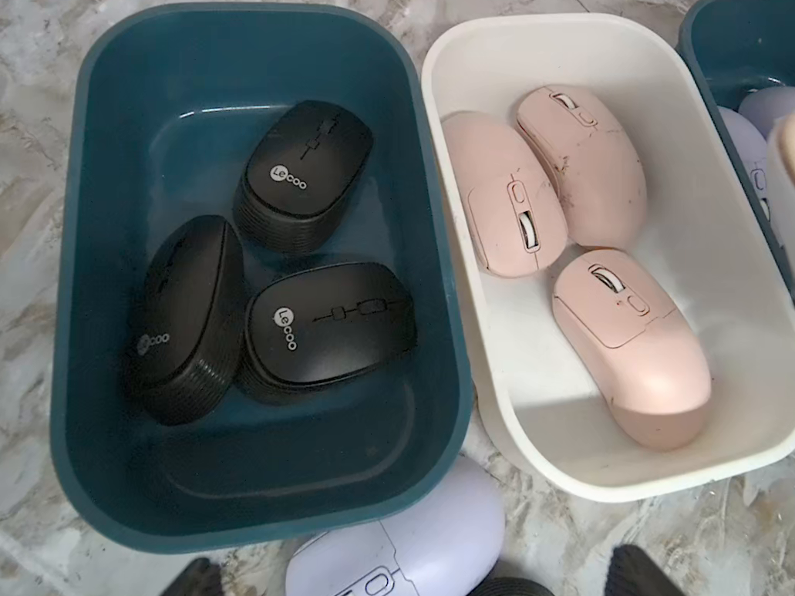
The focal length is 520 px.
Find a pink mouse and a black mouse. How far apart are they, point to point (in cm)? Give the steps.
Pink mouse: pixel (623, 323), depth ≈ 27.3 cm
Black mouse: pixel (304, 166), depth ≈ 28.1 cm
Offset across the image ≈ 18.7 cm
Depth offset = 28.1 - 27.3 = 0.8 cm
Straight-line distance = √(offset across the image² + depth offset²) = √(18.7² + 0.8²) = 18.7 cm
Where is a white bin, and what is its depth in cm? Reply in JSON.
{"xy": [550, 426], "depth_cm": 28.3}
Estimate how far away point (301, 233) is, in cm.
27.7
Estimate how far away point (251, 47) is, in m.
0.289
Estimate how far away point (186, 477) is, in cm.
24.8
